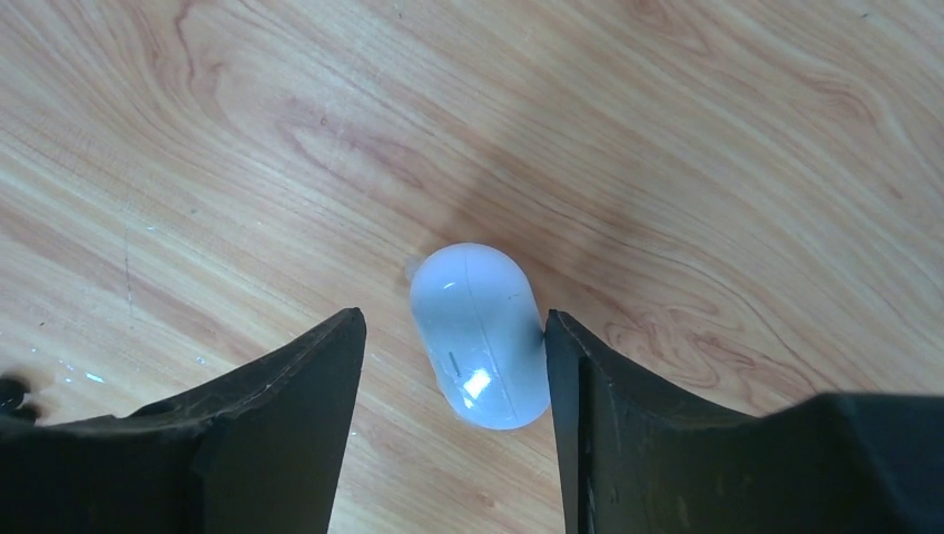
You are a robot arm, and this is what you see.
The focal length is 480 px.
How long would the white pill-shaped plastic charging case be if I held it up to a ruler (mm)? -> I'd put the white pill-shaped plastic charging case at 62 millimeters.
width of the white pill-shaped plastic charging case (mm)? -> 37 millimeters, roughly.
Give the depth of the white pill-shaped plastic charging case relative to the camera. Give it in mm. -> About 140 millimeters.
